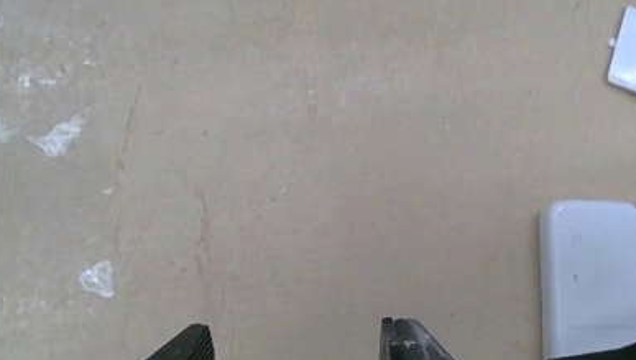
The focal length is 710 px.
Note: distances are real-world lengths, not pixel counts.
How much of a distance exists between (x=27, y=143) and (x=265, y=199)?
0.115m

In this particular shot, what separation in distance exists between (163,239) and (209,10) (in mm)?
118

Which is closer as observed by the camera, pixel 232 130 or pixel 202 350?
pixel 202 350

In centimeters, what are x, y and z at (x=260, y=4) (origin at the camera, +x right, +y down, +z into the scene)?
(-2.9, -9.0, 36.9)

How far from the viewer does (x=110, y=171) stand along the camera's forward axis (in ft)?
1.121

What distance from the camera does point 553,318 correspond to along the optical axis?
347mm

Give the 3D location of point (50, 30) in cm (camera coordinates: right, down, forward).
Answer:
(-12.9, -7.2, 35.0)

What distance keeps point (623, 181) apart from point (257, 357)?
0.723 ft

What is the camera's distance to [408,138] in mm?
368

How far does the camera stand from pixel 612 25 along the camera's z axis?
40.0 cm

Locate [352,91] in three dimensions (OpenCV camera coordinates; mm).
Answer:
(18, -46, 368)

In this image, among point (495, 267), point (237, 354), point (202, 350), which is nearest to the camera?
point (202, 350)

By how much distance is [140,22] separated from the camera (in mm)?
357

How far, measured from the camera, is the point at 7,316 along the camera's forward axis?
32.3cm

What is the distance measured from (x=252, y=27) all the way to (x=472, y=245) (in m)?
0.159

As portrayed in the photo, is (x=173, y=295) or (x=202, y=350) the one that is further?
(x=173, y=295)

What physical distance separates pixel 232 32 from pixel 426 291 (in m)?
0.164

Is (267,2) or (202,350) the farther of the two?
(267,2)

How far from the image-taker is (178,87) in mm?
354

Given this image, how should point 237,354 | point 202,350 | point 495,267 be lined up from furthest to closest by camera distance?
1. point 495,267
2. point 237,354
3. point 202,350

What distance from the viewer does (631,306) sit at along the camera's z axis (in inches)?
13.84

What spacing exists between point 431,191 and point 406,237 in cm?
2.8

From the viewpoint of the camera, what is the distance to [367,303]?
0.349 metres
